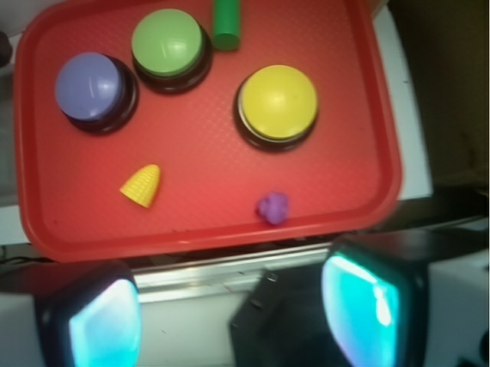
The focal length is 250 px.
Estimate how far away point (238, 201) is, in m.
0.260
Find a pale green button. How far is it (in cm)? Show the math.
Position in the image: (167, 37)
Edges: (132, 42), (202, 42)
Apparent size = 202 - 132 = 70 px
Real size: about 6.9 cm
Distance from the camera = focal length * real size / apparent size = 250 * 6.9 / 70 = 24.6 cm
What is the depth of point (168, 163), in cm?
26.4
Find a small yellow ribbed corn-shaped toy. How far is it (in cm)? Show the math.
Position in the image: (140, 187)
Edges: (133, 200), (151, 164)
Apparent size = sqrt((151 - 133)^2 + (200 - 164)^2) = 40 px
Real size: about 4.0 cm
Distance from the camera = focal length * real size / apparent size = 250 * 4.0 / 40 = 25.0 cm
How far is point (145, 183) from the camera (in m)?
0.243
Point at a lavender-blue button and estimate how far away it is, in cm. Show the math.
Position in the image: (89, 82)
Edges: (63, 112), (113, 62)
Apparent size = sqrt((113 - 63)^2 + (112 - 62)^2) = 71 px
Real size: about 6.9 cm
Distance from the camera = focal length * real size / apparent size = 250 * 6.9 / 71 = 24.3 cm
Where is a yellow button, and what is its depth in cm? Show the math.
Position in the image: (278, 97)
Edges: (239, 102), (317, 102)
Apparent size = 317 - 239 = 78 px
Real size: about 7.2 cm
Distance from the camera = focal length * real size / apparent size = 250 * 7.2 / 78 = 23.1 cm
